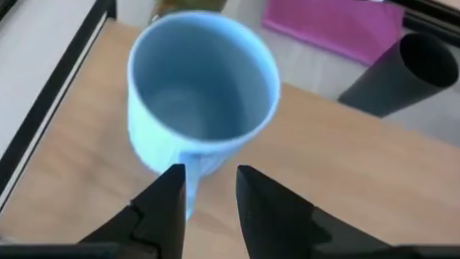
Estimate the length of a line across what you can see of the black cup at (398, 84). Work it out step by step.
Actual span ≈ 6.9 cm
Opposite edges: (383, 53), (409, 104)
Span in pixels = √((409 − 383)² + (104 − 53)²) = 57 px
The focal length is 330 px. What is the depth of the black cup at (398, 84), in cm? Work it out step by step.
Distance from the camera = focal length × actual span / span in pixels = 330 × 6.9 / 57 = 39.9 cm
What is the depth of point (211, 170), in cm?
22.7
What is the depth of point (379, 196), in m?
0.271
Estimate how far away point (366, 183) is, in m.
0.274
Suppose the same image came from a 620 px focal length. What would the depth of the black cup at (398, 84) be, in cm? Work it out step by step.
Distance from the camera = focal length × actual span / span in pixels = 620 × 6.9 / 57 = 75.1 cm
